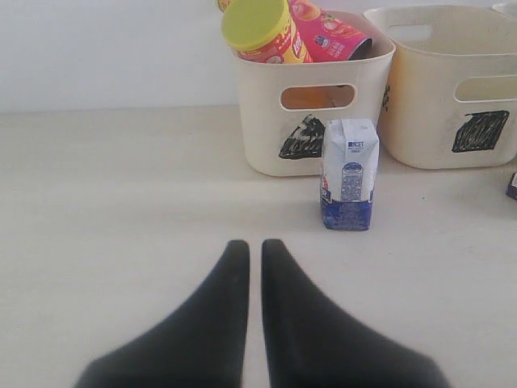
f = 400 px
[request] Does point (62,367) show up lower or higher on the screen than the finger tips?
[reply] Point (62,367) is lower in the picture.
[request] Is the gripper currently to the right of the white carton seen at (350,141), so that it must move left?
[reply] No
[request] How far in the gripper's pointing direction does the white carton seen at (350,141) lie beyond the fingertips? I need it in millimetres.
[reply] Around 234 mm to go.
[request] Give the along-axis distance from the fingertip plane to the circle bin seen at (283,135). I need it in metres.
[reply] About 0.333 m along the axis.
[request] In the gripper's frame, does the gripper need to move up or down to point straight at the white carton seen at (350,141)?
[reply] For pointing at the white carton seen at (350,141), the required vertical shift in the tool frame is down.
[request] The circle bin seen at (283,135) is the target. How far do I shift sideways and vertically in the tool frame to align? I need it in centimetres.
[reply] To center the circle bin seen at (283,135) on the tool axis, the gripper moves 2.8 cm right and 4.2 cm down.
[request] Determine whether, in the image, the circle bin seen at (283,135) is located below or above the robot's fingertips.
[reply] The circle bin seen at (283,135) appears above the robot's fingertips in the image.
